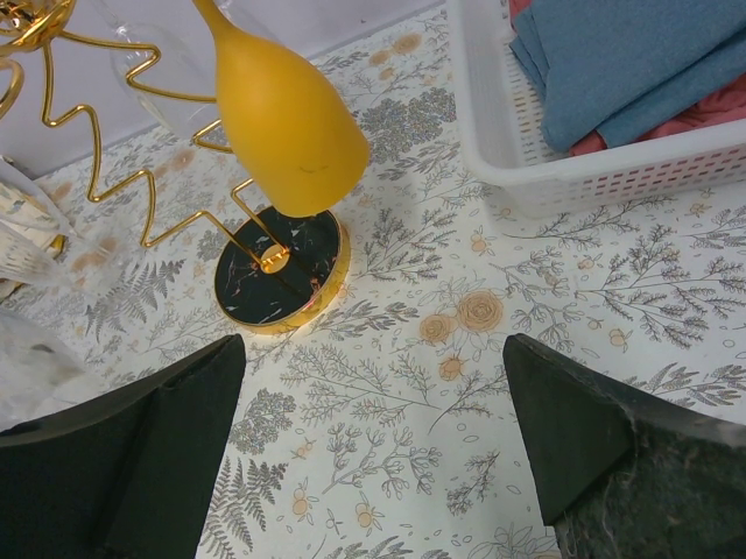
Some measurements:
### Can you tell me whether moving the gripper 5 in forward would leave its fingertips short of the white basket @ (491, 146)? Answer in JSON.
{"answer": true}

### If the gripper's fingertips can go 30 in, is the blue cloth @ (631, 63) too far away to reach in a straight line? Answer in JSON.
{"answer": false}

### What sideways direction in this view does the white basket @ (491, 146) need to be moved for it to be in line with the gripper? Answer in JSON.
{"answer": "left"}

